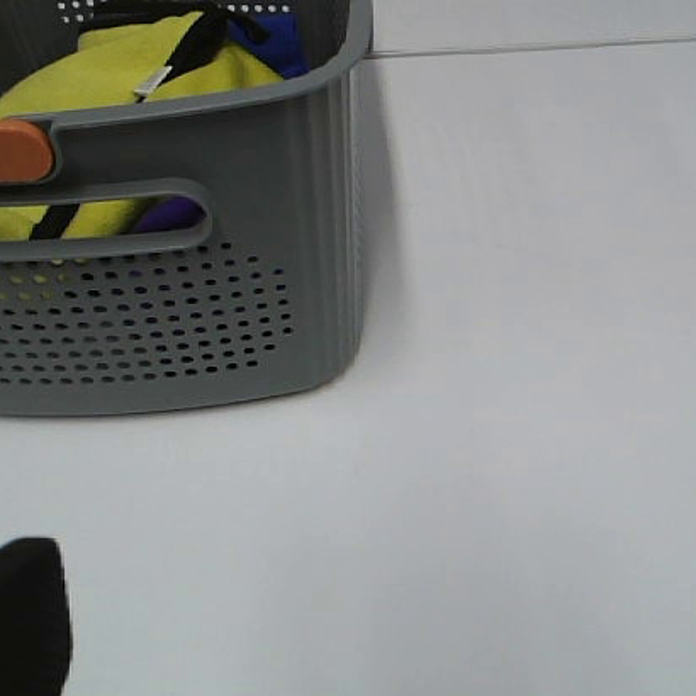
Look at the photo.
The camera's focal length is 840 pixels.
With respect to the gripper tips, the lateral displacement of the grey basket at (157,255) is 9.1 centimetres to the left.
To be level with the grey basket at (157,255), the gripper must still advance 23.5 centimetres.
